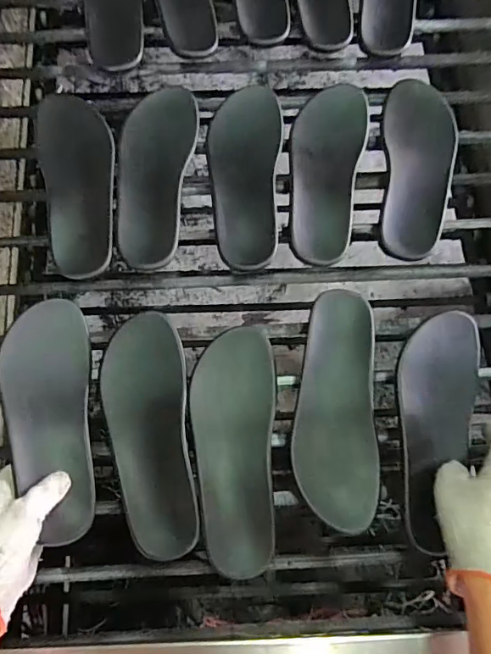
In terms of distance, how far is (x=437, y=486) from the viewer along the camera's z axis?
45.8 centimetres

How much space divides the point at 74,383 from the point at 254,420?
0.20 metres

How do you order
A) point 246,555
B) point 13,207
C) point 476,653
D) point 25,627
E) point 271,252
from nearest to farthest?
point 476,653 → point 246,555 → point 271,252 → point 13,207 → point 25,627

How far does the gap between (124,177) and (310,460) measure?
1.330ft

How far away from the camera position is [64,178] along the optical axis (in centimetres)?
60.3

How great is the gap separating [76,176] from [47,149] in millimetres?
51

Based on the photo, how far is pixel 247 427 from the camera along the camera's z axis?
0.52 meters

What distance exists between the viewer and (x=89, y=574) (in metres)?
0.48

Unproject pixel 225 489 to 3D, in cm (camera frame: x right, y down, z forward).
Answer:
(-2.1, 17.0, 48.6)

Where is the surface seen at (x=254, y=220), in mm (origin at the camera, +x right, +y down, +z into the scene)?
(10, -125, 588)

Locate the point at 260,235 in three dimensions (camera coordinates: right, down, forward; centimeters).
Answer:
(1.7, -10.7, 58.4)

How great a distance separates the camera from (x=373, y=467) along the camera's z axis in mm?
518

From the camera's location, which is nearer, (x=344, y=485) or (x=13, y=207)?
(x=344, y=485)

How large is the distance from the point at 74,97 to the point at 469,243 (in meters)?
0.72

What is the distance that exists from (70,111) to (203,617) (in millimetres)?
1072

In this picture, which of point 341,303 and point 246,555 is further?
point 341,303

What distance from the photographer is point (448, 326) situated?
22.45 inches

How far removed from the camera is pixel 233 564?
1.526 ft

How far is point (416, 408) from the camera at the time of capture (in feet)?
1.74

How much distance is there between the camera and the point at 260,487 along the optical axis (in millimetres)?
494

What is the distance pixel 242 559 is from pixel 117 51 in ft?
2.16

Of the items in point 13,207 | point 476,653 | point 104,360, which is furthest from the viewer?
point 13,207
